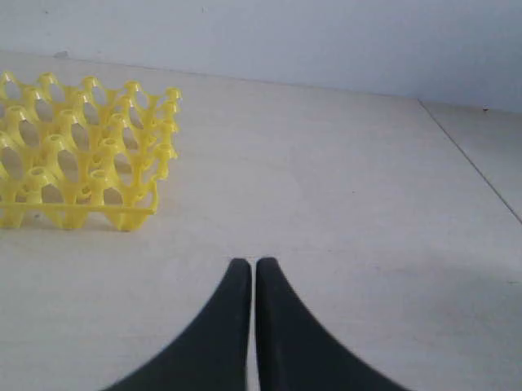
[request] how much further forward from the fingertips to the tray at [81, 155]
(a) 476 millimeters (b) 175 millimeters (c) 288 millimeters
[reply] c
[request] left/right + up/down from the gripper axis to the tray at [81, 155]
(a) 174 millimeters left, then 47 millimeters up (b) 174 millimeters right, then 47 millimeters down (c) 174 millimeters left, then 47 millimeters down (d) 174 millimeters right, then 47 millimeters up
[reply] c
